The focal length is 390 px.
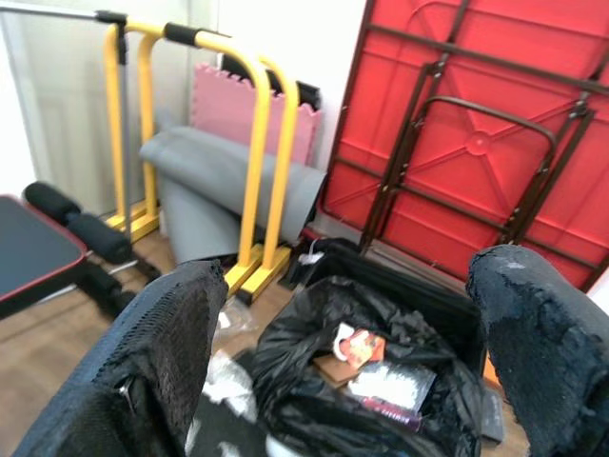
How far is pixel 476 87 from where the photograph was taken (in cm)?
103.7

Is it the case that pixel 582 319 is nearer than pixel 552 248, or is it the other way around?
pixel 582 319

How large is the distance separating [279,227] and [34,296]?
0.78m

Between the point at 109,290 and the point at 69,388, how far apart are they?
91.7cm

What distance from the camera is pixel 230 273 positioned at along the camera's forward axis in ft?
4.27

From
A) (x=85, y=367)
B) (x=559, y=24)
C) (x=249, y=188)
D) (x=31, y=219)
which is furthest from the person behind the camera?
(x=249, y=188)

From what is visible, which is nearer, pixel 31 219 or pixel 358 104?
pixel 31 219

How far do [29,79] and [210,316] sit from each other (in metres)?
1.24

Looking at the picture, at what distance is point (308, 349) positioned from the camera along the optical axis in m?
0.88

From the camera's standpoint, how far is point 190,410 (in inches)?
3.14

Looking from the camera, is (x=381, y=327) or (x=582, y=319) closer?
(x=582, y=319)

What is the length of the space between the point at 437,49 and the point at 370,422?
94.9 centimetres

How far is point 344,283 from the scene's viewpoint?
42.18 inches

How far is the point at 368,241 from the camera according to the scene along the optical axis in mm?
1327

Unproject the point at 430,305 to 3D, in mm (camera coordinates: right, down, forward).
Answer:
(334, 212, 1027)

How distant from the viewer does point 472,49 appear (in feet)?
3.31

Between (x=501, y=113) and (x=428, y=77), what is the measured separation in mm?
217

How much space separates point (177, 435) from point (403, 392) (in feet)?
3.21

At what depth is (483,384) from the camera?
2.847ft

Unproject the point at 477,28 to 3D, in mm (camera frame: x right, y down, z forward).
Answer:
(441, -504, 987)

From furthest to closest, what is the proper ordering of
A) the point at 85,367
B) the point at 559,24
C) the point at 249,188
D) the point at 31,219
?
the point at 249,188 > the point at 559,24 > the point at 31,219 > the point at 85,367

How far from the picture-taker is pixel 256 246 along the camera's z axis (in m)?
1.39

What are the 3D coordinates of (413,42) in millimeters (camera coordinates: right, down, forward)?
(303, -510, 1076)
